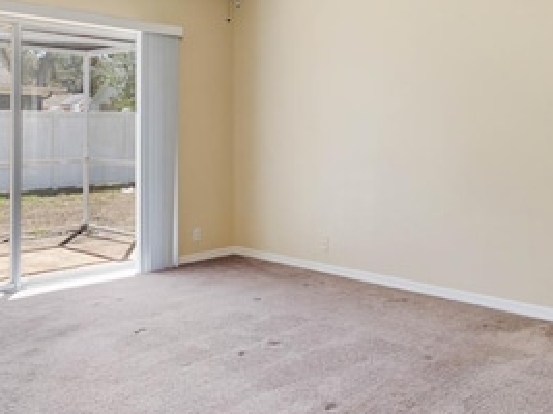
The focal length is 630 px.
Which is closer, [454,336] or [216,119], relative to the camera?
[454,336]

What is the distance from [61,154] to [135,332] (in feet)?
6.98

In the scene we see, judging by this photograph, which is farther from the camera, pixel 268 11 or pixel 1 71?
pixel 268 11

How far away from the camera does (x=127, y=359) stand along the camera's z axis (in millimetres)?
3790

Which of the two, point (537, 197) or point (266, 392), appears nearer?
point (266, 392)

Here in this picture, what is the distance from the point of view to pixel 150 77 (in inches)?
225

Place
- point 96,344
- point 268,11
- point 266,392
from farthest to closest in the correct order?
point 268,11 → point 96,344 → point 266,392

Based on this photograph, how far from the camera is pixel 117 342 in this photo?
4065 millimetres

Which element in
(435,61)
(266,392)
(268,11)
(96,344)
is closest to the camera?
(266,392)

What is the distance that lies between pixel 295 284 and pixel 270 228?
1.02m

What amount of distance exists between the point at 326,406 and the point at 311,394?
15cm

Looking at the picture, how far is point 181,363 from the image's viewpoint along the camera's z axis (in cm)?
373

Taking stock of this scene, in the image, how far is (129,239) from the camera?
246 inches

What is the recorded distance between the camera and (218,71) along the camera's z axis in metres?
6.32

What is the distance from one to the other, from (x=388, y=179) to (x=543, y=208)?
50.9 inches

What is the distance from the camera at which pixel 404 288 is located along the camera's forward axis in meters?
5.24

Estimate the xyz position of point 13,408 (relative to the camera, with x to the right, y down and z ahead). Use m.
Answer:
(-1.25, 0.94, 3.15)

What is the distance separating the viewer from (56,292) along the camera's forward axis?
17.1 ft

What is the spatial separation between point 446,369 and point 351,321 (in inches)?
36.9

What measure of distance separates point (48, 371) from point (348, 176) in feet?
9.68

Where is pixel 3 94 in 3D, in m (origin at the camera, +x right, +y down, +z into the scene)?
(-2.24, -0.94, 5.06)

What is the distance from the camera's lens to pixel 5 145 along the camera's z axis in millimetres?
5098

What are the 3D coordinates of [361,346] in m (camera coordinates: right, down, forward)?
(0.52, 0.83, 3.98)
